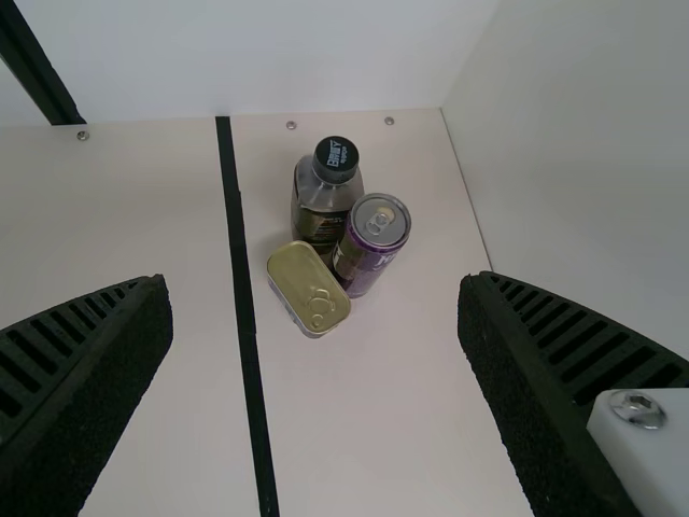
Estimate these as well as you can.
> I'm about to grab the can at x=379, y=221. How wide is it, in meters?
about 0.052 meters
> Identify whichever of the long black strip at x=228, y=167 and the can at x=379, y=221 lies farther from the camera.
the long black strip
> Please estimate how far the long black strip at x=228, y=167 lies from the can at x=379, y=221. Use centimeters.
about 25.4 centimeters
